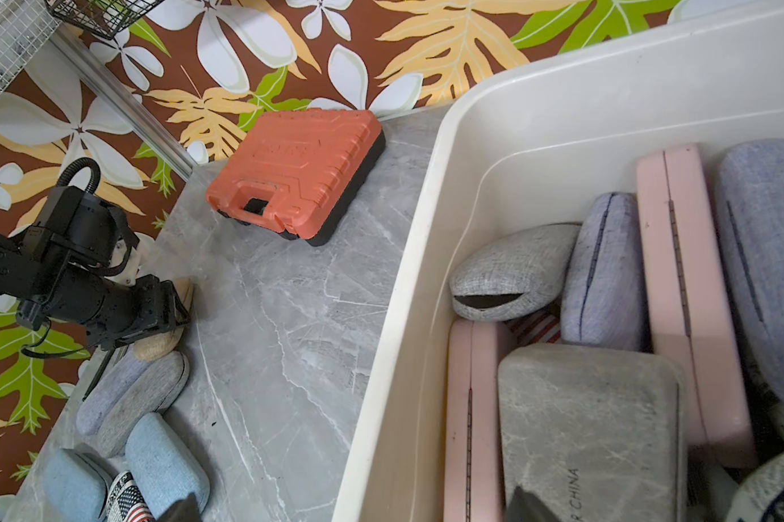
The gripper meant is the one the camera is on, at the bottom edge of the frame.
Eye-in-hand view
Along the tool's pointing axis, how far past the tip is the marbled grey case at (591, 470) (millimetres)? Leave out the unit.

57

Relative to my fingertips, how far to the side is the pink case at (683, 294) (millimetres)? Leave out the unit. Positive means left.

-169

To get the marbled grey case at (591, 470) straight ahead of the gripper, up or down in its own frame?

down

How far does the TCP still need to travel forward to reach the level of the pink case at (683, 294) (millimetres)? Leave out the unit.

111

